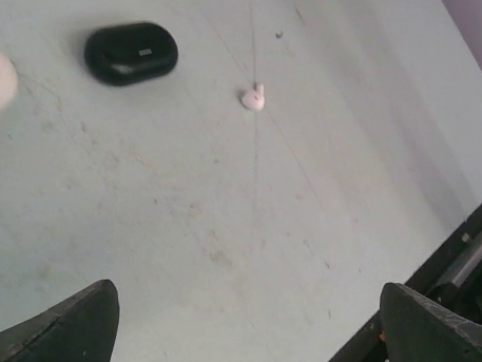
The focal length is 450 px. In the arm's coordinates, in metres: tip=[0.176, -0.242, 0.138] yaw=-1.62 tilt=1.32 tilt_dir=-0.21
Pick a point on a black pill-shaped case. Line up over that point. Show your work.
Black pill-shaped case: at (130, 50)
Spot straight below the gripper: (119, 345)
Error right in the picture ≈ -0.023 m (measured parallel to the ground, though from here the point appears right of the landing spot)
Error up in the picture ≈ 0.181 m
Picture right, in the arm's axes = (cos(yaw), sin(yaw)) = (cos(-1.62), sin(-1.62)) = (-0.049, -0.999)
Picture up, in the arm's axes = (-sin(yaw), cos(yaw)) = (0.999, -0.049)
Move = error right * picture right + error up * picture up = -0.023 * (-0.049, -0.999) + 0.181 * (0.999, -0.049) = (0.182, 0.014) m
Target = tip + move = (0.176, -0.242) + (0.182, 0.014) = (0.358, -0.228) m
Distance to move = sqrt(0.182^2 + 0.014^2) = 0.183 m
Already lined up (within 0.02 m)? 0.183 >= 0.02, so no
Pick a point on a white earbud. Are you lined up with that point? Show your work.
White earbud: at (254, 95)
Spot straight below the gripper: (119, 345)
Error right in the picture ≈ 0.080 m
Error up in the picture ≈ 0.199 m
Picture right, in the arm's axes = (cos(yaw), sin(yaw)) = (cos(-1.62), sin(-1.62)) = (-0.049, -0.999)
Picture up, in the arm's axes = (-sin(yaw), cos(yaw)) = (0.999, -0.049)
Move = error right * picture right + error up * picture up = 0.080 * (-0.049, -0.999) + 0.199 * (0.999, -0.049) = (0.195, -0.090) m
Target = tip + move = (0.176, -0.242) + (0.195, -0.090) = (0.371, -0.332) m
Distance to move = sqrt(0.195^2 + (-0.090)^2) = 0.215 m
Lined up (within 0.02 m)? 0.215 >= 0.02, so no
